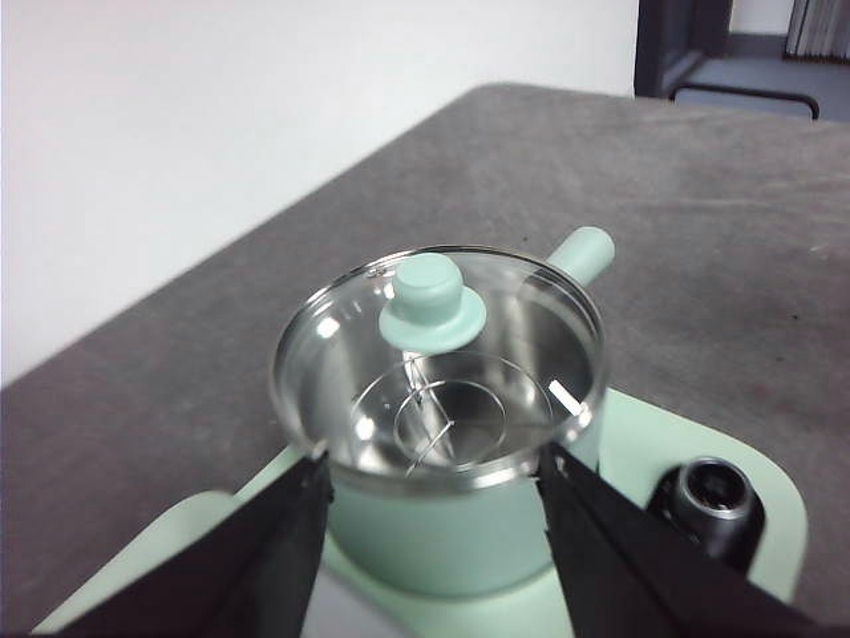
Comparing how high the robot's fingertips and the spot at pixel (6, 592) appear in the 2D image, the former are higher.
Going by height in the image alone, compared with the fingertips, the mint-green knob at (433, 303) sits higher.
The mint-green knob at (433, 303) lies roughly 137 millimetres from the fingertips.
